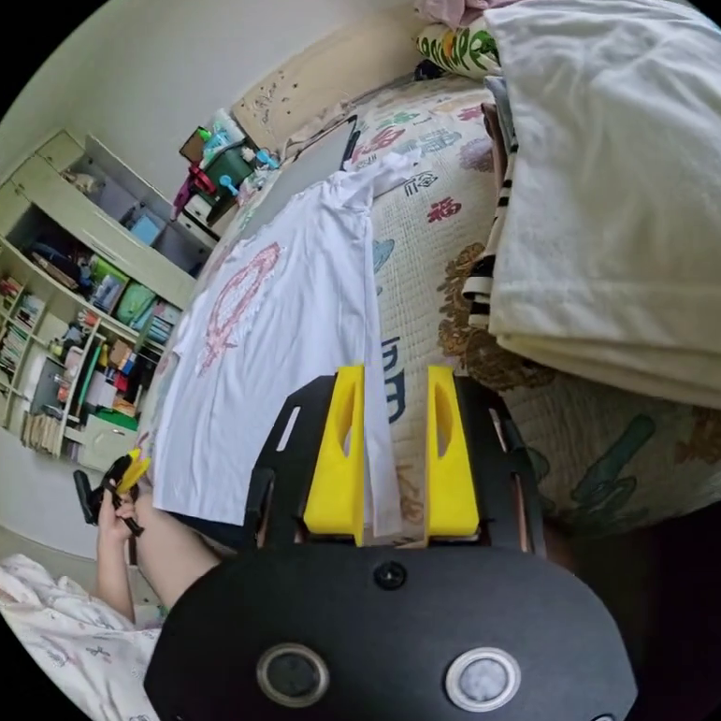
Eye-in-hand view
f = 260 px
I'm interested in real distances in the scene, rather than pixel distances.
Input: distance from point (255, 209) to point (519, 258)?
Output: The Euclidean distance from point (255, 209) to point (519, 258) measures 1567 mm.
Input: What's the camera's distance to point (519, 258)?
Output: From the viewpoint of this photo, point (519, 258) is 130 mm away.
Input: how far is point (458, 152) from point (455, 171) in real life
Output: The vector from point (455, 171) to point (458, 152) has a length of 102 mm.
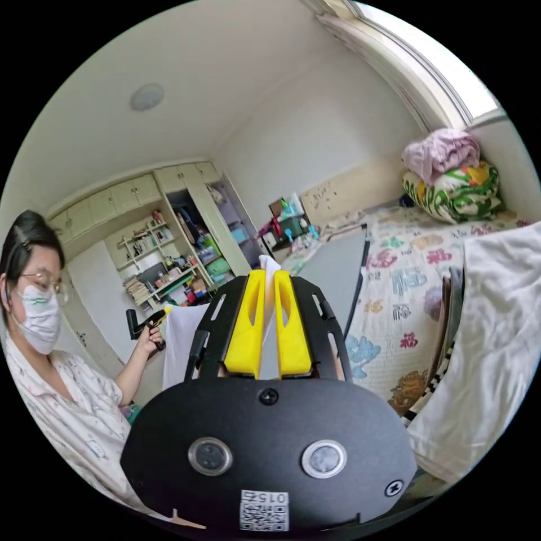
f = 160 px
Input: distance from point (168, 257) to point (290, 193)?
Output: The Euclidean distance from point (168, 257) to point (290, 193) measures 3112 mm.
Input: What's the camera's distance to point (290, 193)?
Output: From the viewpoint of this photo, point (290, 193) is 3065 mm away.
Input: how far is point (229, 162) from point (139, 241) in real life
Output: The vector from point (139, 241) to point (229, 162) has a length of 2907 mm.
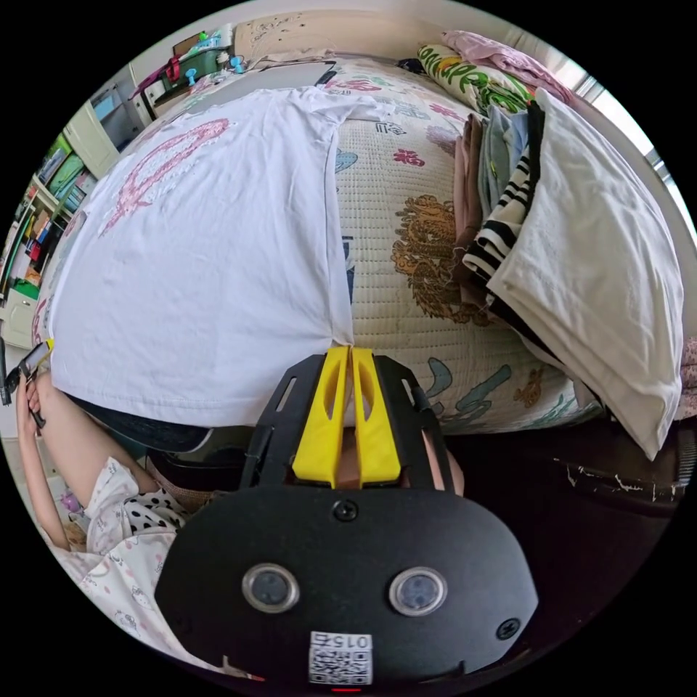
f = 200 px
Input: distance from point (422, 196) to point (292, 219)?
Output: The Euclidean distance from point (422, 196) to point (292, 219) measures 215 mm.
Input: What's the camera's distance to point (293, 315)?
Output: From the viewpoint of this photo, point (293, 315) is 222 mm away.
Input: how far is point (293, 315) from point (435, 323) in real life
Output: The vector from point (435, 323) to point (293, 315) has a length of 171 mm.
